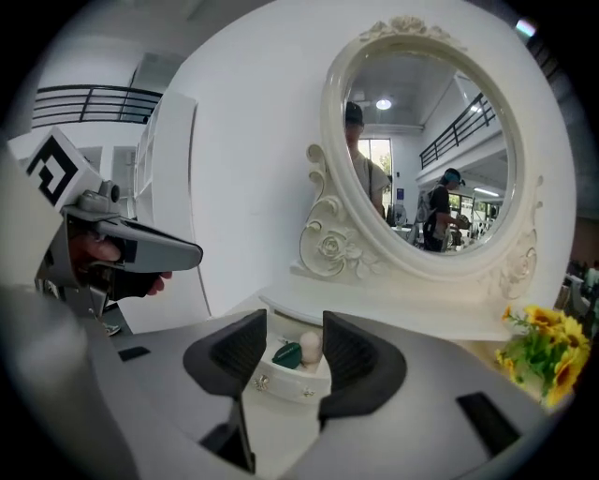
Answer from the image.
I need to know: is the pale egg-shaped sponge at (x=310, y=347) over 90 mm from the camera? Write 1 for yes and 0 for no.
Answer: 1
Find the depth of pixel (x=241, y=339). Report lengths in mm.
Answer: Roughly 67 mm from the viewpoint.
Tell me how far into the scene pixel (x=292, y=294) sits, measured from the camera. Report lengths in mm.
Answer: 291 mm.
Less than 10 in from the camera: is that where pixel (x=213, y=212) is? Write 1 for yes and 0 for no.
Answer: 0
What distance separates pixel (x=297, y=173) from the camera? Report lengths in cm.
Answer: About 40.4 cm from the camera.
